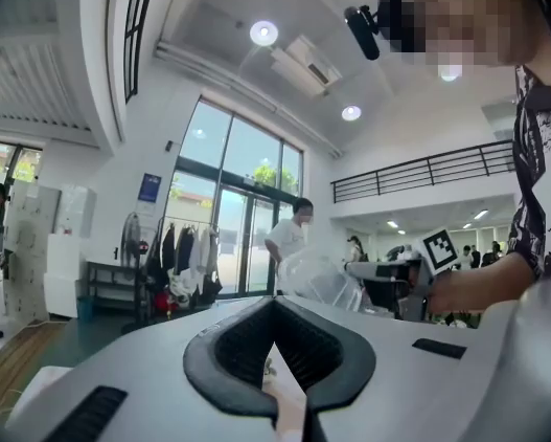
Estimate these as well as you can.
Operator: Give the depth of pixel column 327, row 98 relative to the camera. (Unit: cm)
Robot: 433.0
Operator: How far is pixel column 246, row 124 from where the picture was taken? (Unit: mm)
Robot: 3938
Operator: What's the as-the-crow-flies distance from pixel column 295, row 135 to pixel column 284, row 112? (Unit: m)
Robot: 0.870
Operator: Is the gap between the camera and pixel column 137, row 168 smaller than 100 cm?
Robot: No.
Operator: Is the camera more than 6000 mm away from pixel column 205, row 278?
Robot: No.
